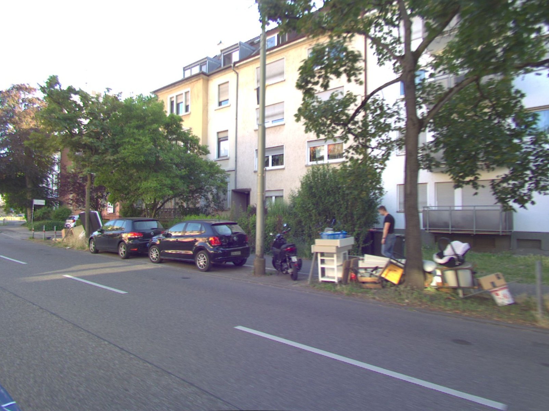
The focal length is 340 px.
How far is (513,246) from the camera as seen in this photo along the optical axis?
1452cm

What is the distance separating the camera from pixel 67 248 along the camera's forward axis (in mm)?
15634

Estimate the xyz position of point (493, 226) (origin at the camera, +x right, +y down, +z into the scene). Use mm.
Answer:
(8404, 772, 13794)

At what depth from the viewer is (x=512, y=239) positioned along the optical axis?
14551mm

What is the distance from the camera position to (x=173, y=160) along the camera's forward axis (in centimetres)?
1717

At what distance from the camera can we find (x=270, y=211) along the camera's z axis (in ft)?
63.0

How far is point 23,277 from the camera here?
25.2 feet

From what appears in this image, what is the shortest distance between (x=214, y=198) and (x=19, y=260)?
36.9ft

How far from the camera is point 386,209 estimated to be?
32.7 ft

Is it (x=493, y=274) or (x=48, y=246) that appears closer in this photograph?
(x=493, y=274)

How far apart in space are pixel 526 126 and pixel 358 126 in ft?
13.0

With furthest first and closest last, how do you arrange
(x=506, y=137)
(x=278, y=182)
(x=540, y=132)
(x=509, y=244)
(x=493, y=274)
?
(x=278, y=182) → (x=509, y=244) → (x=540, y=132) → (x=506, y=137) → (x=493, y=274)

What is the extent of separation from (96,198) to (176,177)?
10.1 m

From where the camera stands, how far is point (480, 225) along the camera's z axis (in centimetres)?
1406

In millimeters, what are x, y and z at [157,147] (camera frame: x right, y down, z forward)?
(-6080, -2939, 17333)

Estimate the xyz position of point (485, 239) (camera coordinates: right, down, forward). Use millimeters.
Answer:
(9026, 1424, 15390)

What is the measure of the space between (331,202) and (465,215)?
7621 millimetres

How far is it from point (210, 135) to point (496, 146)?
68.2ft

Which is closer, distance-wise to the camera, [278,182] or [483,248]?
[483,248]

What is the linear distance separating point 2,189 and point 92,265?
1546 inches

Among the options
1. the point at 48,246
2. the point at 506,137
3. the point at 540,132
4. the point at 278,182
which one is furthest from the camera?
the point at 278,182

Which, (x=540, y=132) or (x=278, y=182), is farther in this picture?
(x=278, y=182)

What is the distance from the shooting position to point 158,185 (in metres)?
16.2
